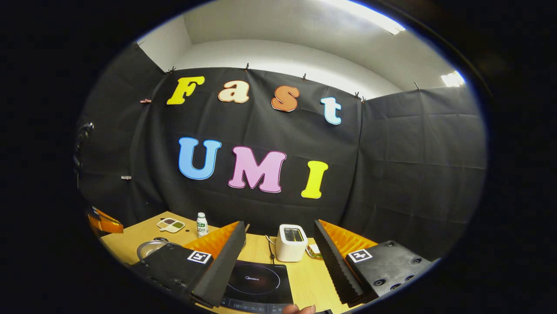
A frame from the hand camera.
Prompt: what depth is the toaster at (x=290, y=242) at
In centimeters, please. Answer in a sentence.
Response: The range from the camera to the toaster at (x=290, y=242) is 52.7 centimetres.

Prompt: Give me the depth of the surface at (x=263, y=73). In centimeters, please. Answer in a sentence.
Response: The distance from the camera to the surface at (x=263, y=73) is 112.2 centimetres.

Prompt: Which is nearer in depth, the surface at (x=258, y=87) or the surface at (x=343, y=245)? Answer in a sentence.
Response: In the depth comparison of the surface at (x=258, y=87) and the surface at (x=343, y=245), the closer one is the surface at (x=343, y=245).

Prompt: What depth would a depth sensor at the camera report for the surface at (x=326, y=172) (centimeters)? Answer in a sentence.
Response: Seen from the camera, the surface at (x=326, y=172) lies at a depth of 111.0 centimetres.

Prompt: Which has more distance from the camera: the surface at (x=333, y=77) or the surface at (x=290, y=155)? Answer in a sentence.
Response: Of the surface at (x=290, y=155) and the surface at (x=333, y=77), the camera is farther from the surface at (x=333, y=77).

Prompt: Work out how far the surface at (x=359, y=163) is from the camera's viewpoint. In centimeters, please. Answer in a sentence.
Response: The z-distance from the camera to the surface at (x=359, y=163) is 118.3 centimetres.

